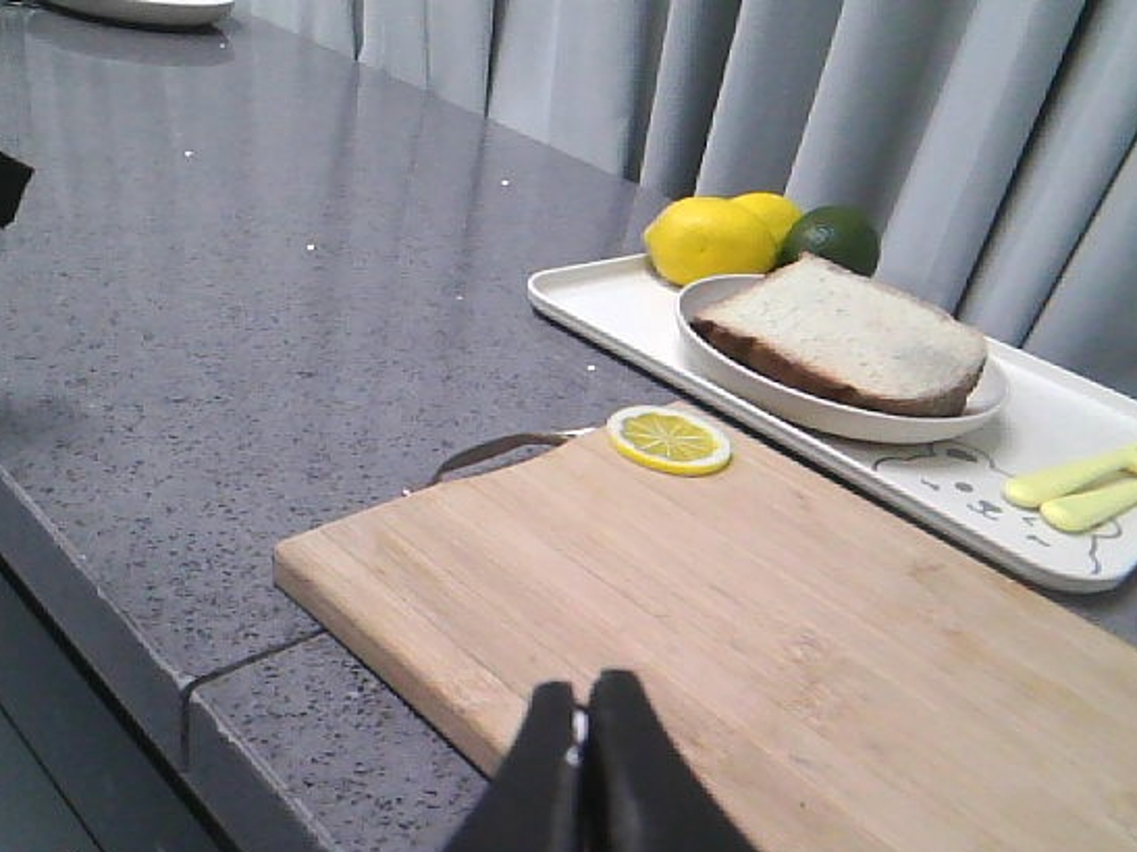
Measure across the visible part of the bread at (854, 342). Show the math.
Real size ≈ 14.0 cm
Edge pixels: (734, 294), (971, 390)
Size in the image = √((971 − 734)² + (390 − 294)²) = 256 px
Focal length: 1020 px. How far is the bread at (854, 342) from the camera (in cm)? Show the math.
Distance from the camera = focal length × real size / size in the image = 1020 × 14.0 / 256 = 55.8 cm
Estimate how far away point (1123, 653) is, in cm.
39.8
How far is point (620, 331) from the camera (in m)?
0.628
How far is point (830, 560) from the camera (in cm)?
41.7
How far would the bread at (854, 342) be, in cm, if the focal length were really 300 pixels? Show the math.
Distance from the camera = focal length × real size / size in the image = 300 × 14.0 / 256 = 16.4 cm
